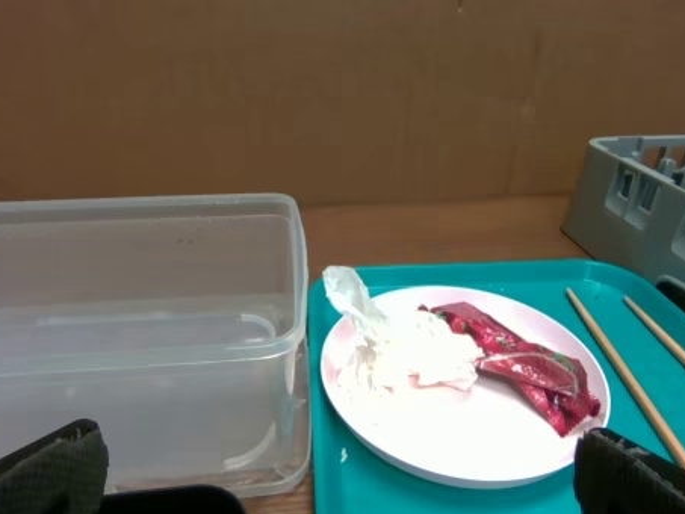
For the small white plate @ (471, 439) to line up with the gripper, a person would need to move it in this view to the left.
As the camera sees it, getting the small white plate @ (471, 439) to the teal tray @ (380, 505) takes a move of 2.3 in left, 1.0 in down and 1.3 in back.
